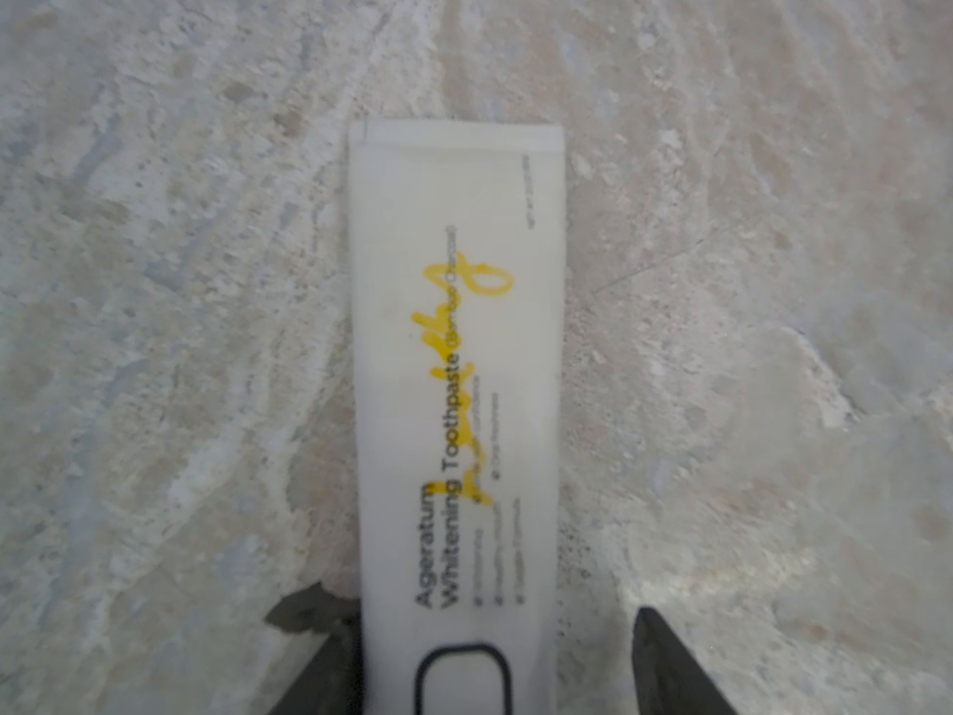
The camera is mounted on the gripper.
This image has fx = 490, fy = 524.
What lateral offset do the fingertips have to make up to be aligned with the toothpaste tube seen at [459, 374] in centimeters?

Around 0.9 centimeters left.

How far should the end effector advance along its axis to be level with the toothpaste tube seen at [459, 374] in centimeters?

Close to 1.3 centimeters.

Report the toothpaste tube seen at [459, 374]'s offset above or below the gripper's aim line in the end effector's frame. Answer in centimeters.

Move 4.4 centimeters up.

